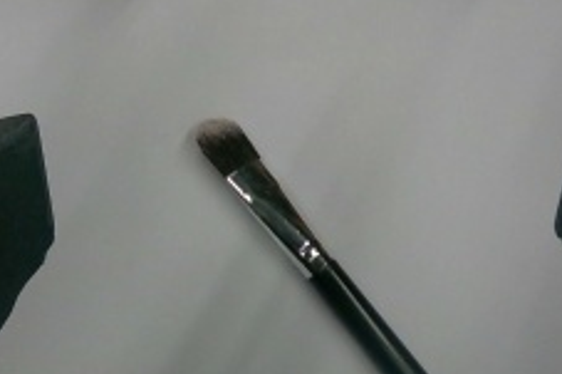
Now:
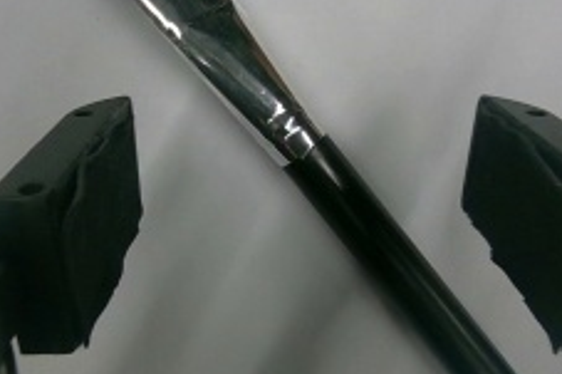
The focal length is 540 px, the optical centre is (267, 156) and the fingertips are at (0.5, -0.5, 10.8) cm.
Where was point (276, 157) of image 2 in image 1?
[304, 272]
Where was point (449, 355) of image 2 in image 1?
out of view
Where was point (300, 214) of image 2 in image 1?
[318, 312]
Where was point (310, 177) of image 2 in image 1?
[327, 286]
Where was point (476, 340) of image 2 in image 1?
out of view
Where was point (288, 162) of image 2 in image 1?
[312, 275]
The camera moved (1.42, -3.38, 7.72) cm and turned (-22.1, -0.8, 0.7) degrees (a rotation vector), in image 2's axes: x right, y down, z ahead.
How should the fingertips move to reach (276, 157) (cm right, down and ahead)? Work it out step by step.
Match in image 1: (304, 272)
Lens distortion: small
With the camera's turn undone = (304, 272) rotated by (22.1, 0.8, -0.7) degrees = (312, 61)
Shift in y = 61 - 157 = -96 px
Pixels from centre = 61 - 156 = -95 px
Depth = (focal length · move down - pixels from centre · move ahead) / shift = (540 · (-3.38) - (-95) · 7.72) / (-96) = (-1825.2 - (-733.4)) / (-96) = -1091.8 / (-96) = 11.4 cm
Right of the camera = (x - centre x) · depth / focal length = (276 - 267) · 11.4 / 540 = 0.2 cm
Down from the camera = (y - centre y) · depth / focal length = (157 - 156) · 11.4 / 540 = 0.0 cm
From the fingertips = (right, down, depth) - fingertips = (0.2, 0.0, 11.4) - (0.5, -0.5, 10.8) = (-0.3, 0.5, 0.6) cm
Between the fingers? maybe
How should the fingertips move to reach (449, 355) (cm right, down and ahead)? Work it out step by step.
Match in image 1: out of view, so can't triangulate
Estimated depth ≈ 12.1 cm
Right of the camera = (x - centre x) · depth / focal length = (449 - 267) · 12.1 / 540 = 4.1 cm
Down from the camera = (y - centre y) · depth / focal length = (355 - 156) · 12.1 / 540 = 4.5 cm
From the fingertips = (right, down, depth) - fingertips = (4.1, 4.5, 12.1) - (0.5, -0.5, 10.8) = (3.6, 5.0, 1.3) cm
Between the fingers? no
